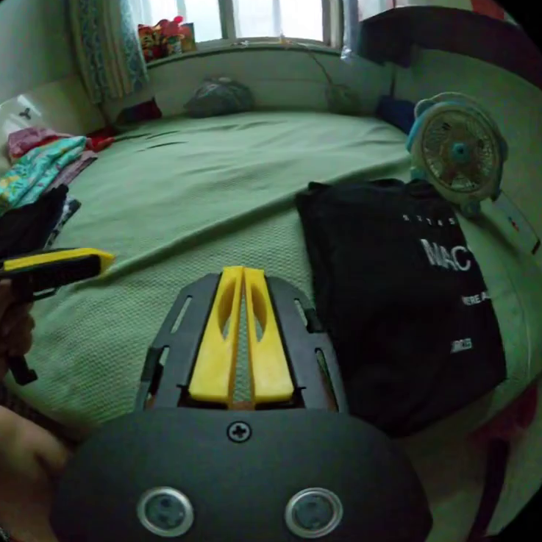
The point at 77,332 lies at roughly 21.1 cm from the camera.
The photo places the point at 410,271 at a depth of 21.4 cm.
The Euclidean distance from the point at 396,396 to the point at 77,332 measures 41.3 cm.
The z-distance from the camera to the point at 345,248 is 25.1 cm.
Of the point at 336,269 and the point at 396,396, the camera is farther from the point at 336,269.
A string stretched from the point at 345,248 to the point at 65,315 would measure 44.5 cm.
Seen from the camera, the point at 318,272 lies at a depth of 25.6 cm.
